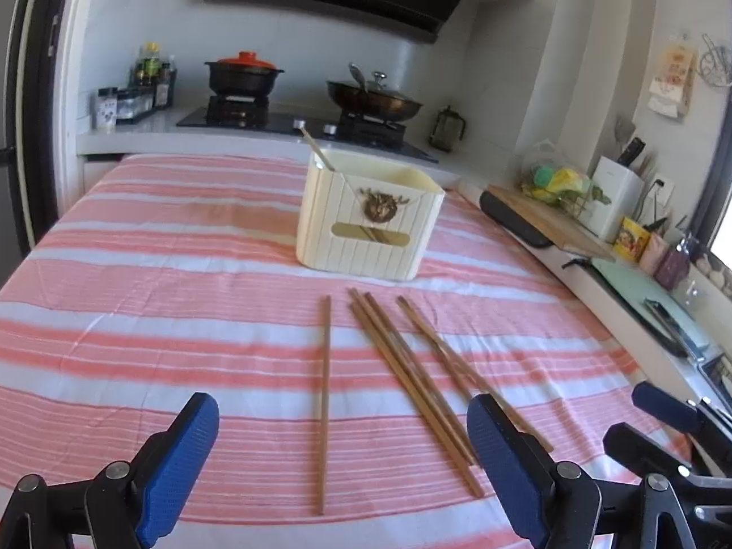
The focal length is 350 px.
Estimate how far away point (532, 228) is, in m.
0.653
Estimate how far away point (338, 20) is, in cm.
101.2
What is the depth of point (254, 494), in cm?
19.4
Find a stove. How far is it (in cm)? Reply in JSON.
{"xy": [231, 113], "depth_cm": 88.1}
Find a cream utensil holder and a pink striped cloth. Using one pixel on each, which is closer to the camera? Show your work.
Cream utensil holder: pixel (367, 218), depth ≈ 39.1 cm
Pink striped cloth: pixel (172, 287), depth ≈ 33.8 cm
Depths: 33.8 < 39.1
Answer: pink striped cloth
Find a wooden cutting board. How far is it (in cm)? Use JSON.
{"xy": [568, 235], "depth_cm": 62.8}
